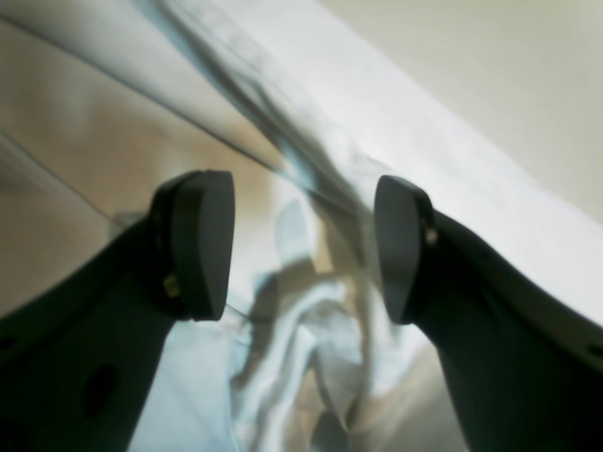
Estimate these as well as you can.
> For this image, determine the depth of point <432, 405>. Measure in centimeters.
18.2 centimetres
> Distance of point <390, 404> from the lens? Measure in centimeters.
18.5 centimetres
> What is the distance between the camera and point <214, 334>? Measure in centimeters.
18.8 centimetres
